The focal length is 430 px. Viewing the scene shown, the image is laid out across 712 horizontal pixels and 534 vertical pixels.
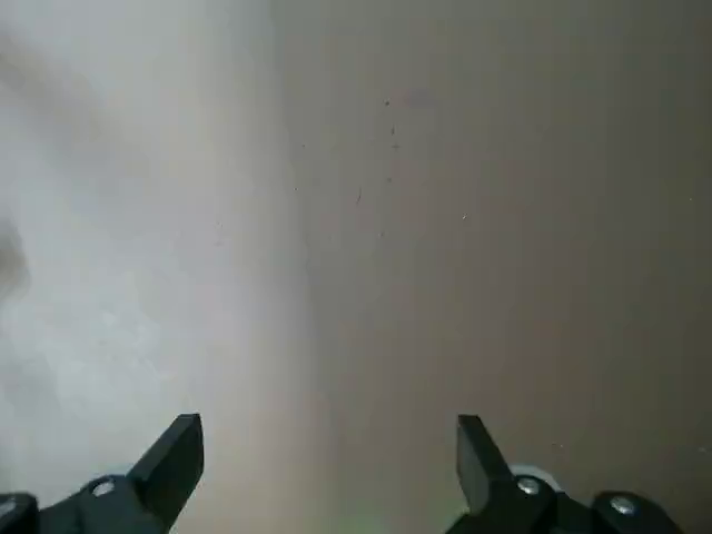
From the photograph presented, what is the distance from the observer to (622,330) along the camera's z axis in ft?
2.006

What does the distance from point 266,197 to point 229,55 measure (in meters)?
0.185

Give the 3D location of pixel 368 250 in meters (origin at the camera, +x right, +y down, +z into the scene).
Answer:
(0.015, -0.025, 0.591)

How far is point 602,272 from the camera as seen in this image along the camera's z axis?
1.957 feet

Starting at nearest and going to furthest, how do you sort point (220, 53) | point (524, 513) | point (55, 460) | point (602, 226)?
1. point (524, 513)
2. point (220, 53)
3. point (602, 226)
4. point (55, 460)

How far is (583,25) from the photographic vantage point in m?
0.541

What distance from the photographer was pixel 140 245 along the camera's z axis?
1.927 ft

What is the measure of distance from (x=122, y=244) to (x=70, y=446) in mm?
322

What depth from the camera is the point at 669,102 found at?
0.558 m

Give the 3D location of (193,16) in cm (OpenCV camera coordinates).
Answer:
(-20.7, -31.8, 53.7)

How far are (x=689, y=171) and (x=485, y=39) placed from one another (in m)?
0.326

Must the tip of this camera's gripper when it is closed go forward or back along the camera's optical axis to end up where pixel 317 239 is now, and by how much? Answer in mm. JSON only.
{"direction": "forward", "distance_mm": 432}

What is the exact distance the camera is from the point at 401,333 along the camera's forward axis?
2.005 feet

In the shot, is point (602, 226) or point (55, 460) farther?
point (55, 460)

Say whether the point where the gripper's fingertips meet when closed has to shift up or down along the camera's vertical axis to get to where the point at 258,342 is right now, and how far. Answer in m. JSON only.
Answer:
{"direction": "down", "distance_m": 0.049}

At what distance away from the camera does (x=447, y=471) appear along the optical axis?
649 mm

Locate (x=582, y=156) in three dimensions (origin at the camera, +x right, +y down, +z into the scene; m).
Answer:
(0.299, -0.150, 0.569)

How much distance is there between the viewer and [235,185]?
1.885ft

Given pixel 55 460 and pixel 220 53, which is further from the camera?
pixel 55 460

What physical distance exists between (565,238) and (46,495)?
854mm

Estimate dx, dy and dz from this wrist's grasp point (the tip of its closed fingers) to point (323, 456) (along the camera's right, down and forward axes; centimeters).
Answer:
(-4.3, 22.7, 48.8)

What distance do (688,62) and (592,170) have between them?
0.174 meters

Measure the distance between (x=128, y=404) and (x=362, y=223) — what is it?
43.2cm

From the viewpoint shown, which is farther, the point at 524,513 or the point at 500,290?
the point at 500,290

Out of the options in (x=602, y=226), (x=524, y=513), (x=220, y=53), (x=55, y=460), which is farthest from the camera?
(x=55, y=460)

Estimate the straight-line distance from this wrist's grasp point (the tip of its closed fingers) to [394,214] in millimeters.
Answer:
449

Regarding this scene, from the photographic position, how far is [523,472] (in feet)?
2.133
